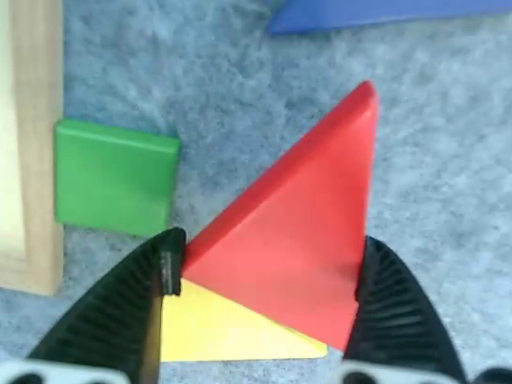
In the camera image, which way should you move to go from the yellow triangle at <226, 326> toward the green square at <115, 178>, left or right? left
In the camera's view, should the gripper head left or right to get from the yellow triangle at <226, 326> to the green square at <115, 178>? left
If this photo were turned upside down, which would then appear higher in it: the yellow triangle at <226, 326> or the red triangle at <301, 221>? the yellow triangle
